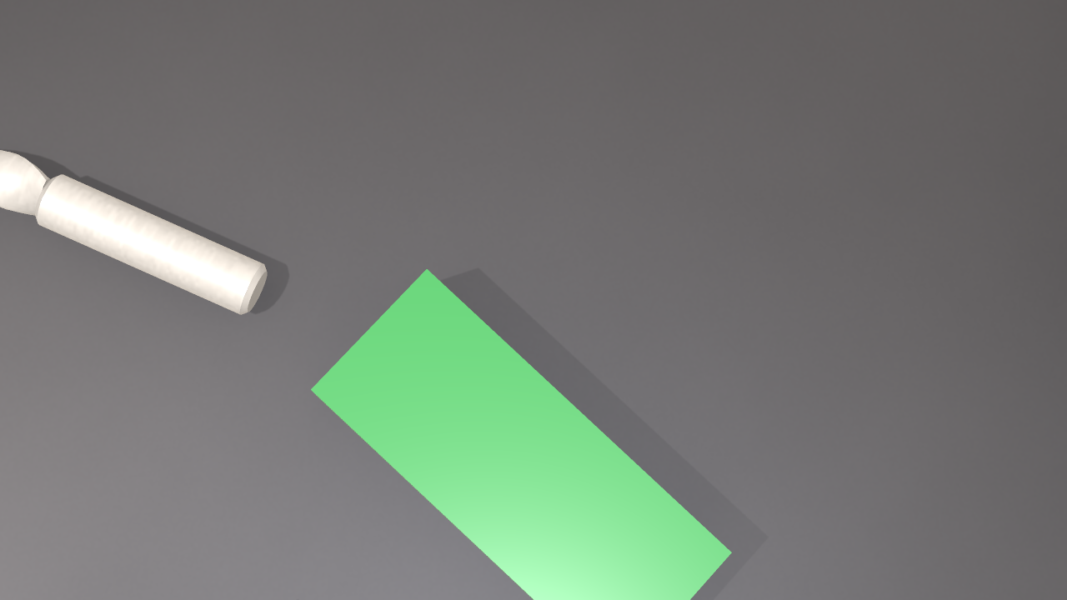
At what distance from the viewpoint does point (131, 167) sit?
25.1 cm

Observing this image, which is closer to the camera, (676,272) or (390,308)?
(390,308)

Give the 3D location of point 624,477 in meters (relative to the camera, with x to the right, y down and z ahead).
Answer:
(0.014, 0.027, 0.233)

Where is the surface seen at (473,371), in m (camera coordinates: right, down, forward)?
(-0.009, 0.011, 0.234)

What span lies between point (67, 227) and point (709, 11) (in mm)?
114

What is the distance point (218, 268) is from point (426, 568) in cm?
5.9

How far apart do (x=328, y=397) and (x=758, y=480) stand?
0.07 metres

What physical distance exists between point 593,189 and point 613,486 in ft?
0.17

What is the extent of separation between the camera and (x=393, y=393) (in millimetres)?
233

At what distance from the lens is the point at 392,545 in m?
0.24

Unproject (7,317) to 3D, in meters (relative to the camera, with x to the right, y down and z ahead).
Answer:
(-0.086, 0.003, 0.247)

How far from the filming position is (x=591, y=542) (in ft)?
0.76

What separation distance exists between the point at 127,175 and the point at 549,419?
82mm

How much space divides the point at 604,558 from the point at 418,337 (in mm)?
45

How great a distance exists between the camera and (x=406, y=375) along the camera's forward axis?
0.23 metres

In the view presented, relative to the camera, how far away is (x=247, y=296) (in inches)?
9.50

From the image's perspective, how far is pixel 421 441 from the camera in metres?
0.23

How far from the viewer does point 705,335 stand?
0.25m

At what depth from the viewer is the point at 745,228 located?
25.7 centimetres

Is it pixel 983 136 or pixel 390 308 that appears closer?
pixel 390 308
